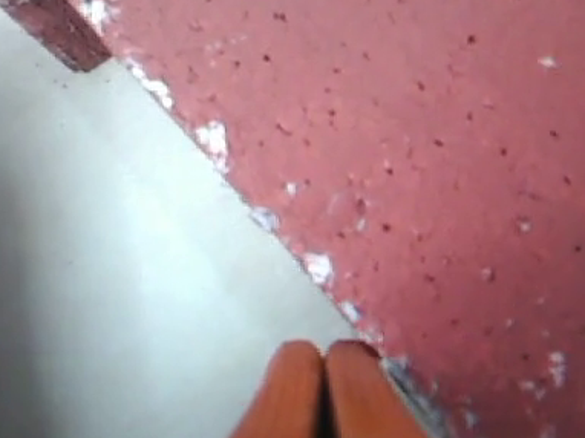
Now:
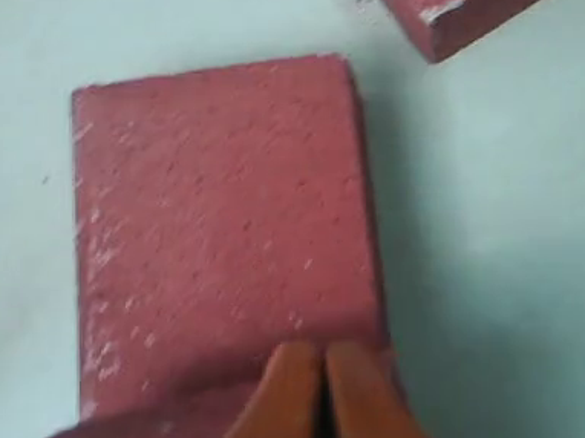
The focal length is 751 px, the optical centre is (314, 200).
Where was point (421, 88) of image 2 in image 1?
[65, 122]
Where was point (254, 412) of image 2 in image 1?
on the gripper
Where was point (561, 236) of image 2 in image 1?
hidden
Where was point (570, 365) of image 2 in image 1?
out of view
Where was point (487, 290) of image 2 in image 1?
out of view
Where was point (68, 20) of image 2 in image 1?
out of view
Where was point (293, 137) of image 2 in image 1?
out of view
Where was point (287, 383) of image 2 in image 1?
on the gripper
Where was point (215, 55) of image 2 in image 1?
out of view
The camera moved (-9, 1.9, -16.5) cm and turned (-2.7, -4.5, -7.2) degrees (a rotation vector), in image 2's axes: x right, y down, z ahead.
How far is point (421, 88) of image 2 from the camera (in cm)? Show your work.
In image 1: (65, 122)
Lens distortion: small
With the camera's turn undone = (65, 122) rotated by (2.7, 4.5, 7.2) degrees = (141, 62)
Disparity in x = 141 - 421 = -280 px
Pixels from centre = 141 - 314 = -173 px
Depth = (focal length · move right - pixels from centre · move ahead) / disparity = (751 · (-9) - (-173) · (-16.5)) / (-280) = (-6759 - 2854.5) / (-280) = -9613.5 / (-280) = 34.3 cm
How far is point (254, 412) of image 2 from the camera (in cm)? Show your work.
In image 1: it moves with the camera, so can't triangulate
Depth ≈ 9.2 cm
